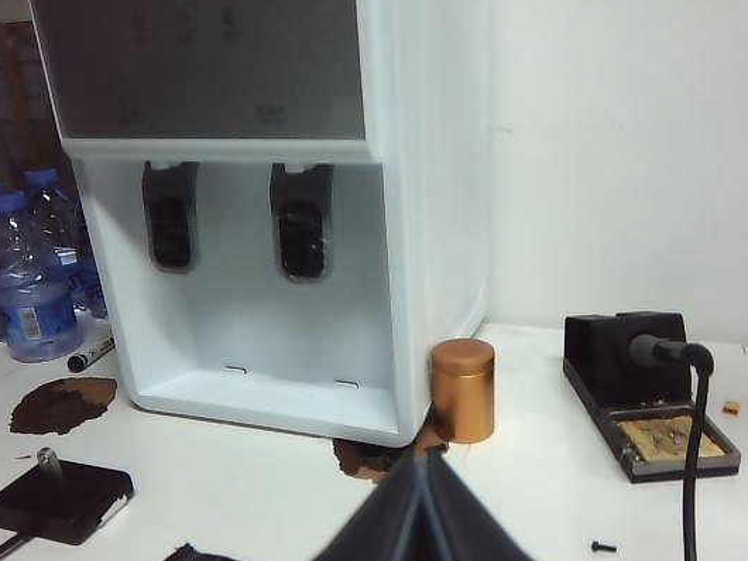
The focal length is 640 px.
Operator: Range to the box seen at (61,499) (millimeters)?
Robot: Somewhere near 396 millimeters.
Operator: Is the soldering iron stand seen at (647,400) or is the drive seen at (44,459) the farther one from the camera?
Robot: My answer is the soldering iron stand.
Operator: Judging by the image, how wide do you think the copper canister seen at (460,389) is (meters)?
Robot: Probably around 0.047 meters.
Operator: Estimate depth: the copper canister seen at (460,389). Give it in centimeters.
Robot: It's about 45.2 centimeters away.
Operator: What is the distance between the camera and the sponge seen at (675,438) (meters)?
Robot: The depth is 0.440 meters.
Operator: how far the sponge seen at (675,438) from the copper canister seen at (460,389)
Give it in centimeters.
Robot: Roughly 14.9 centimeters.
